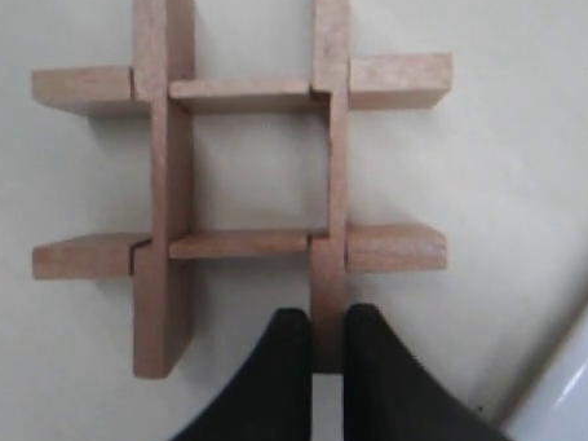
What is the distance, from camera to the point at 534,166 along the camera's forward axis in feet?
0.443

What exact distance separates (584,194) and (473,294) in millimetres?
31

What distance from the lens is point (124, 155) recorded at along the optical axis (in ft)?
0.459

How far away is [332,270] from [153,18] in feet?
0.185

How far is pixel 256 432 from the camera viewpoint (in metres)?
0.075

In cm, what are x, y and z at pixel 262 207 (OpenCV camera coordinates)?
(-0.7, -0.3, 13.9)

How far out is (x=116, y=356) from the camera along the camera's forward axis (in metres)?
0.143

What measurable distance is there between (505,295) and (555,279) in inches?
0.42

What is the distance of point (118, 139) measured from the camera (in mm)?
140

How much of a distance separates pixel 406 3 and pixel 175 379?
0.314ft

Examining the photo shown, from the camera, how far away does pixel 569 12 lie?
133 mm

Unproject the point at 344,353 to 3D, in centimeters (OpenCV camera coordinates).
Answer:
(0.8, 2.2, 10.7)

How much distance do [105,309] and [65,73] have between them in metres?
0.053

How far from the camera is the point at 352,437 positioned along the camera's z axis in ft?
0.330

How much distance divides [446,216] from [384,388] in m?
0.060

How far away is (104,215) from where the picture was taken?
141 millimetres

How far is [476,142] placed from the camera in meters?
0.136

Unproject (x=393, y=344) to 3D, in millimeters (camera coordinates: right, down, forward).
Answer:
(15, 19, 99)
